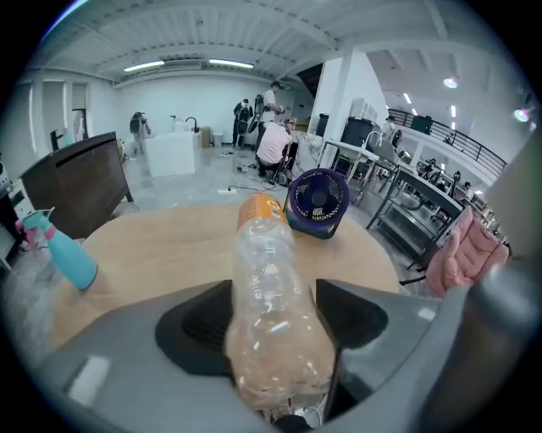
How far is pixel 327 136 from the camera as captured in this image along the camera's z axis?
190.5 cm

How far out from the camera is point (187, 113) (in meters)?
3.003

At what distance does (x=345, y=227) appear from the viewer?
17.16 inches

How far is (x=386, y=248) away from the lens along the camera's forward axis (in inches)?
42.69

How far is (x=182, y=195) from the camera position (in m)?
1.178

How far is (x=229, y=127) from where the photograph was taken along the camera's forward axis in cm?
378.2

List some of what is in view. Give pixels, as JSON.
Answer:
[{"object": "bottle", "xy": [269, 280]}]

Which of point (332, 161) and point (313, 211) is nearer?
point (313, 211)

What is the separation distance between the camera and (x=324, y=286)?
8.0 cm

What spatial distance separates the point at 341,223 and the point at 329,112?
3.146 metres

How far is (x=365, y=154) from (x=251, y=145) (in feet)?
12.474

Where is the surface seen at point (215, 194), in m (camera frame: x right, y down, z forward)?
(-0.620, -0.269, 1.306)

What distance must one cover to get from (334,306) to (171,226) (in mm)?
388

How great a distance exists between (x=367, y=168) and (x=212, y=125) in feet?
15.309

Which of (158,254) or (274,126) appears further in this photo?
(274,126)

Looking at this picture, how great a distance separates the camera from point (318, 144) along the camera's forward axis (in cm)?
199.3

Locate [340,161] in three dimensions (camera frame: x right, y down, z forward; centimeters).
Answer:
(121.2, -104.4, 203.9)

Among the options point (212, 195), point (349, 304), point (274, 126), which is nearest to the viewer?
point (349, 304)
